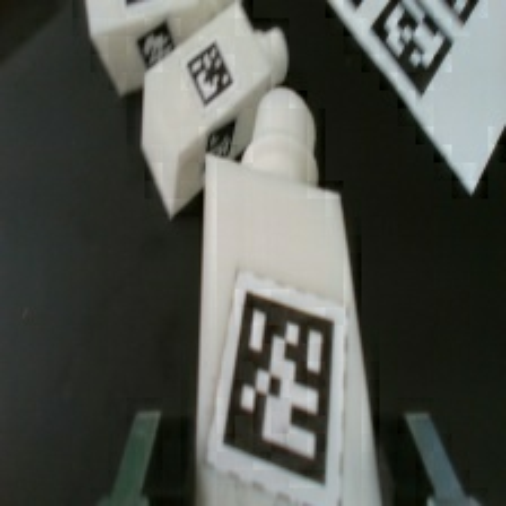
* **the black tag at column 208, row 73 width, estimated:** 1.8 cm
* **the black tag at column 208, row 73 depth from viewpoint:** 20.1 cm
